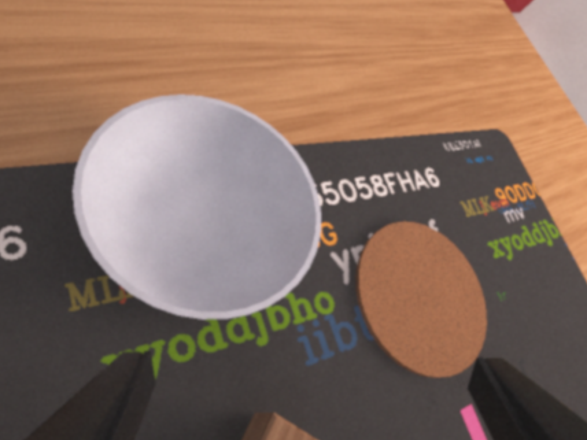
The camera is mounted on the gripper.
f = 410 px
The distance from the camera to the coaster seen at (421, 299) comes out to 26.1 cm.
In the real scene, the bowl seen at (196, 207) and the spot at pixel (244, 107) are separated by 8.5 cm, point to point.
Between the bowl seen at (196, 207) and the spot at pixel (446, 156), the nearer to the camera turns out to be the bowl seen at (196, 207).
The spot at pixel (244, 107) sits 27.1 cm from the camera.
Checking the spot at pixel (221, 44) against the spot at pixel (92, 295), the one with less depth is the spot at pixel (92, 295).
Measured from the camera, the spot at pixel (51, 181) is 20.1 cm away.
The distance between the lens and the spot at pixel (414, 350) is 24.4 cm.
